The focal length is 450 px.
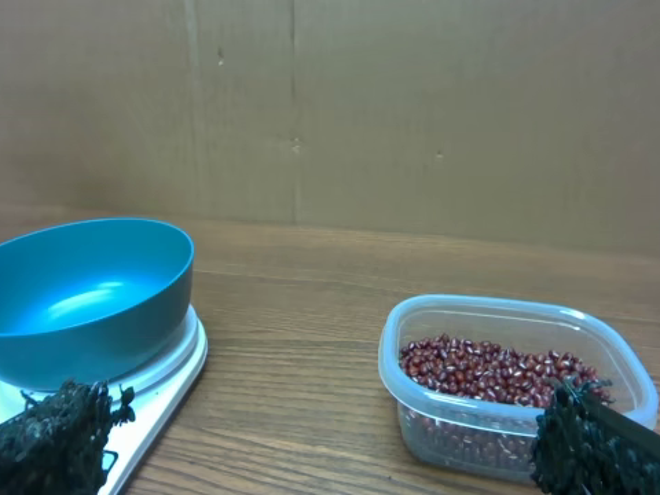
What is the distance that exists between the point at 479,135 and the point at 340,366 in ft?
1.13

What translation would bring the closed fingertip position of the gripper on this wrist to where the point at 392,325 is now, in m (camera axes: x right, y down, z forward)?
(0.043, 0.019, 0.214)

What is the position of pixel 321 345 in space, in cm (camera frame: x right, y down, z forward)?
(-0.8, 8.8, 40.2)

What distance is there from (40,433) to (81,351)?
22.2 centimetres

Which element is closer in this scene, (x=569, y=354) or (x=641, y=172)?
(x=569, y=354)

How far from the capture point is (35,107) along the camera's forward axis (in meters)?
0.66

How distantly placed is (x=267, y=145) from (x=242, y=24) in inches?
5.98

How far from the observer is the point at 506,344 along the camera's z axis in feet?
1.10

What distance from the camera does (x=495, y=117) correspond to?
0.54 metres

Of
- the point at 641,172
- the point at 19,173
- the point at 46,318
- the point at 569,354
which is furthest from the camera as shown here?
the point at 19,173

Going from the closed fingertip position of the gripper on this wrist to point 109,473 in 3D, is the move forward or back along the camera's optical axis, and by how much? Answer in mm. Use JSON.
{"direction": "forward", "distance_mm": 167}

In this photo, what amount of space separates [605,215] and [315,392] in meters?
0.45

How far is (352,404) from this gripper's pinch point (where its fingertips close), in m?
0.26

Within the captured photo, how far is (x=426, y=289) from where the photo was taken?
1.603ft

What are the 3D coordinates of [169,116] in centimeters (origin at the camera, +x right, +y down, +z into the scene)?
(-22.3, -18.3, 62.0)

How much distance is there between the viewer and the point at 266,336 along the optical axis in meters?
0.41

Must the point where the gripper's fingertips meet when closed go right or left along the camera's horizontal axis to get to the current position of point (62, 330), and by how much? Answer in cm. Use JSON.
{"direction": "left", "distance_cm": 15.3}

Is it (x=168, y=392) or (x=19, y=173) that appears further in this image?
(x=19, y=173)

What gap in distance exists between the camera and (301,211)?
0.64 m

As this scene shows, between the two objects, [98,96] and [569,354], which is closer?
[569,354]

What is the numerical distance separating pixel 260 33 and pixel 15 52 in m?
0.37

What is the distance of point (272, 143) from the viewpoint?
60.8cm

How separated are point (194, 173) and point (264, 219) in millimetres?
121

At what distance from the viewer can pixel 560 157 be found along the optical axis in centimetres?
54.3

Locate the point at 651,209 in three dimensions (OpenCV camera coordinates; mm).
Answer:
(397, -47, 547)

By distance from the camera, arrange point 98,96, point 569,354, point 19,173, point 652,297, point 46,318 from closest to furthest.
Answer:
point 569,354, point 46,318, point 652,297, point 98,96, point 19,173

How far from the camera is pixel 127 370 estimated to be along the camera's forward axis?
0.977 ft
